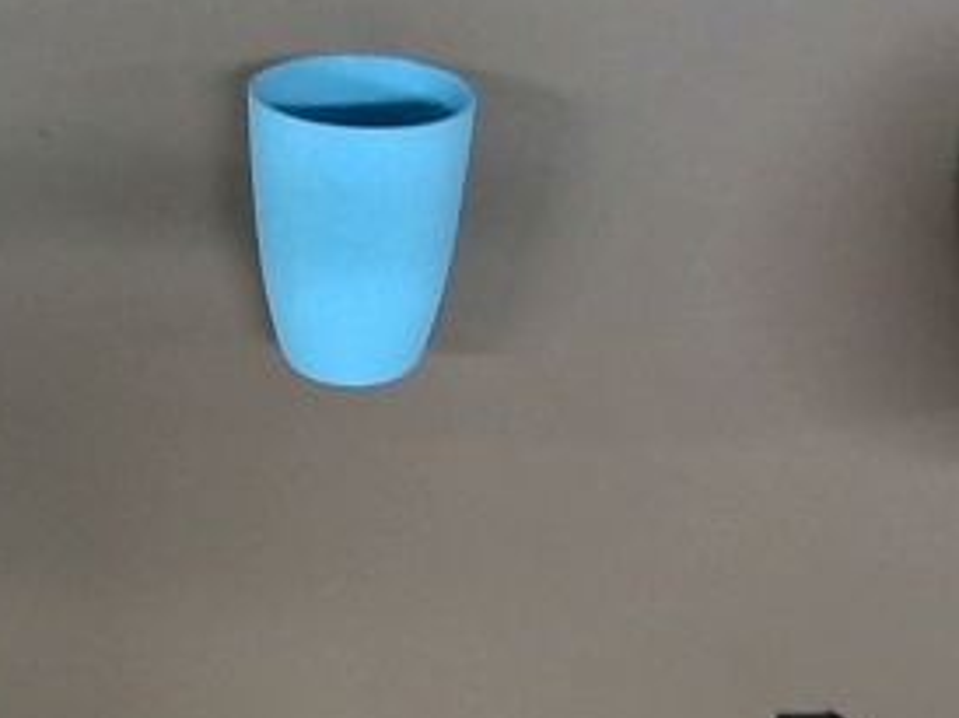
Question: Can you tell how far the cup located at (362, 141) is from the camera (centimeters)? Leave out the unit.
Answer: 44.7

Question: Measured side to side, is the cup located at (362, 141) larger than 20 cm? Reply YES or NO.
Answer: NO

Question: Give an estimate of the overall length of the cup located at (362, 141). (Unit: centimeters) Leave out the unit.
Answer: 12.0

